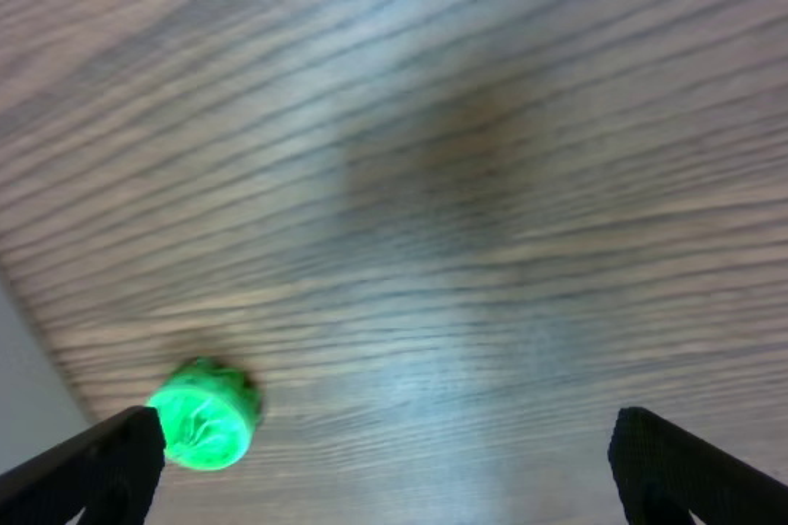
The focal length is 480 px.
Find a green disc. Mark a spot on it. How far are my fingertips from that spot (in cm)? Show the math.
Where the fingertips would meet: at (378, 434), depth: about 9.5 cm
Green disc: at (203, 401), depth: about 21.7 cm
Forward = object depth - fingertip depth = 21.7 - 9.5 = 12.2 cm
Right of the fingertips: about -8.1 cm
Down from the fingertips: about 3.0 cm
Distance = sqrt(forward^2 + right^2 + down^2) = sqrt(12.2^2 + (-8.1)^2 + 3.0^2) = 14.9 cm
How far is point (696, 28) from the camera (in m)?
0.15
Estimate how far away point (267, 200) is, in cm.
19.7
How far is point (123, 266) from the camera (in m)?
0.22
